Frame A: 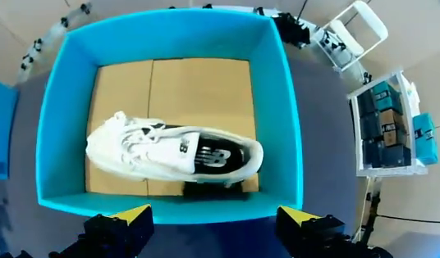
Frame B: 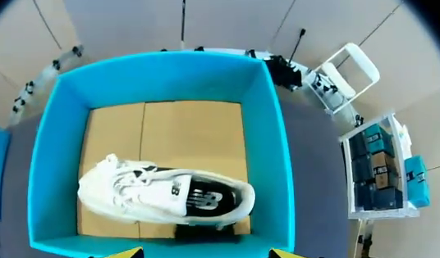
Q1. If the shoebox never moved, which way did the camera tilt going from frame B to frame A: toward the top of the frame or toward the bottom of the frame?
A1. toward the bottom of the frame

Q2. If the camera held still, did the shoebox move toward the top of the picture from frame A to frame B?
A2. no

